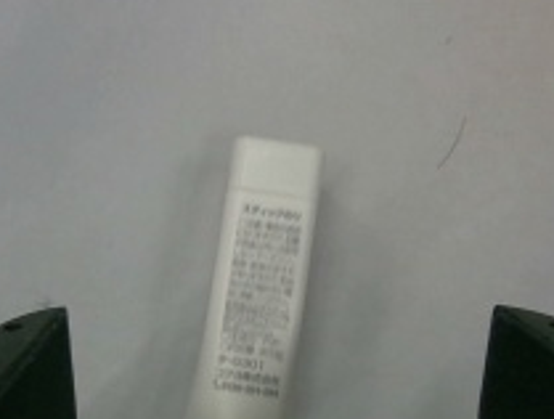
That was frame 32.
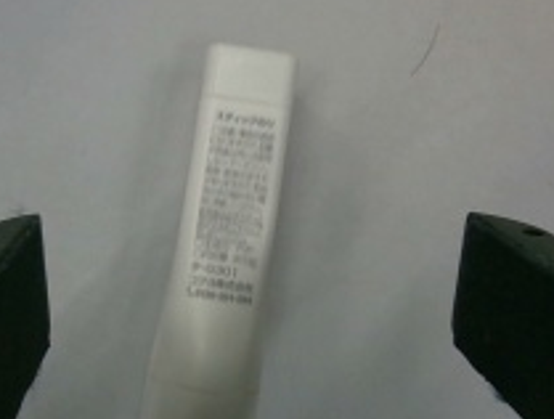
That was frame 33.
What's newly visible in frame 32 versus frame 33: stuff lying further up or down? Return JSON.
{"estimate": "up"}
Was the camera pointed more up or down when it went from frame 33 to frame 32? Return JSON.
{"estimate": "up"}
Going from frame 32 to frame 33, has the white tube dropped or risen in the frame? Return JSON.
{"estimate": "risen"}
